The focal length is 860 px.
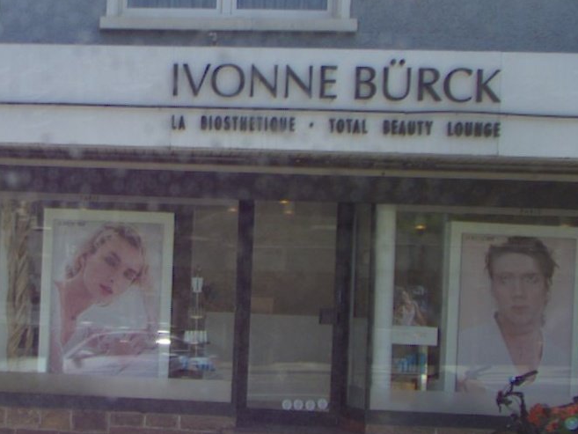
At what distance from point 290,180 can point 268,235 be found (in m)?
3.95

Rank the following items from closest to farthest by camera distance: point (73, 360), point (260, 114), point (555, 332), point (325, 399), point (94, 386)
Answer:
point (260, 114) < point (94, 386) < point (73, 360) < point (555, 332) < point (325, 399)

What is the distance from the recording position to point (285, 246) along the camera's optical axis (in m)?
12.2

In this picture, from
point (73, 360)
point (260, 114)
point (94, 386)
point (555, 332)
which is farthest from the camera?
point (555, 332)

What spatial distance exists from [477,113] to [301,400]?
14.4 feet

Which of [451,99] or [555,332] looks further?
[555,332]

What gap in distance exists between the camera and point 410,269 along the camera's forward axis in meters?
13.4

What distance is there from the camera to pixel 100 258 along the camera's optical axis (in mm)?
8769

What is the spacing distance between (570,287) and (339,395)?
7.96ft

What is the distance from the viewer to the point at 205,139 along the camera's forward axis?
7.34 m

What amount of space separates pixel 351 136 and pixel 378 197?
106 cm

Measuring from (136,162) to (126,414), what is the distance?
7.72 ft

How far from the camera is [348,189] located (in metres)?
8.29

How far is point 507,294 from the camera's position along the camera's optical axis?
30.1ft

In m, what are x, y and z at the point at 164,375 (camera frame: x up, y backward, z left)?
(-1.55, -8.74, 1.24)

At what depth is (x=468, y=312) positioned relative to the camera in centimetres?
907

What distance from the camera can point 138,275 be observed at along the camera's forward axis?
882cm

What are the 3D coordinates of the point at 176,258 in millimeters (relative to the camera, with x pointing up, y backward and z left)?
(-393, -8874, 1145)

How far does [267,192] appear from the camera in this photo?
324 inches

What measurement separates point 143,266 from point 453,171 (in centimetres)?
305

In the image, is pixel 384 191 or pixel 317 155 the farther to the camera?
pixel 384 191

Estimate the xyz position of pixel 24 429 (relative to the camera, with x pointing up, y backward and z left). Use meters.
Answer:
(-1.95, -7.93, 2.52)

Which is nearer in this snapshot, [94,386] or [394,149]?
[394,149]
